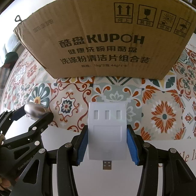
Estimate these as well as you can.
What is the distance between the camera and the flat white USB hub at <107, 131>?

The camera is 10.5 centimetres from the flat white USB hub at <107, 131>.

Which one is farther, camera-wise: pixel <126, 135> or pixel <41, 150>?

Pixel <126, 135> lies farther out.

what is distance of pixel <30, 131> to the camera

Depth: 9.4 centimetres.

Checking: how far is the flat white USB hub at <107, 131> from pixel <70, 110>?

~8.9 centimetres

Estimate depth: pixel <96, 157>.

Close to 9.7 centimetres.

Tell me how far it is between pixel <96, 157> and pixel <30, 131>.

Roughly 9.5 centimetres in a straight line.

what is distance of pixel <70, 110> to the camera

That's 16.6 centimetres.

